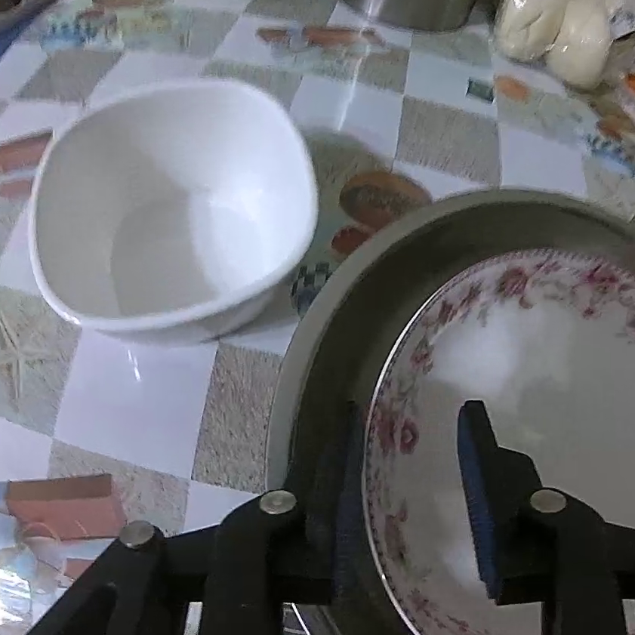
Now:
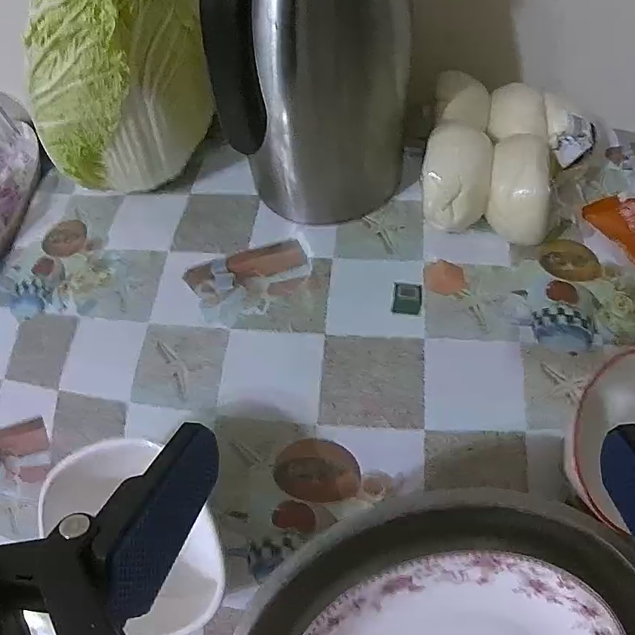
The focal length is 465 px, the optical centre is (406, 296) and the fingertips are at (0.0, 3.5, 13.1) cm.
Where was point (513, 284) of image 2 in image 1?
[570, 109]
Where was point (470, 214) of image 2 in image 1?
[542, 40]
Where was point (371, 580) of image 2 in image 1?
[495, 260]
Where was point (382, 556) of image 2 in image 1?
[504, 241]
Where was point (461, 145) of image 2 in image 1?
out of view
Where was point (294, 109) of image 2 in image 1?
out of view
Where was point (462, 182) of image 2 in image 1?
[543, 9]
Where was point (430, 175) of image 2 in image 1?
[515, 0]
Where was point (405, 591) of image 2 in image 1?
[515, 301]
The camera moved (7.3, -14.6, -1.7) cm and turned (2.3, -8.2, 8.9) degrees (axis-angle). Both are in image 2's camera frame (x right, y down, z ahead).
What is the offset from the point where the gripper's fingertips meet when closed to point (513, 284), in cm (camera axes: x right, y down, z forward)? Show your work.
Match in image 1: (570, 109)
Lens distortion: too large to triangulate
Estimated depth ≈ 33.4 cm
Right of the camera = (x − centre x) × depth ÷ focal length = (513 − 406) × 33.4 ÷ 465 = 7.7 cm
Down from the camera = (y − centre y) × depth ÷ focal length = (284 − 296) × 33.4 ÷ 465 = -0.9 cm
From the fingertips = (right, down, depth) − fingertips = (7.7, -0.9, 33.4) − (0.0, 3.5, 13.1) = (7.7, -4.4, 20.3) cm
Between the fingers? no
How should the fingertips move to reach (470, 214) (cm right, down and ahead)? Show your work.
Match in image 1: (542, 40)
Lens distortion: too large to triangulate
Estimated depth ≈ 32.3 cm
Right of the camera = (x − centre x) × depth ÷ focal length = (470 − 406) × 32.3 ÷ 465 = 4.4 cm
Down from the camera = (y − centre y) × depth ÷ focal length = (214 − 296) × 32.3 ÷ 465 = -5.7 cm
From the fingertips = (right, down, depth) − fingertips = (4.4, -5.7, 32.3) − (0.0, 3.5, 13.1) = (4.4, -9.2, 19.2) cm
Between the fingers? no
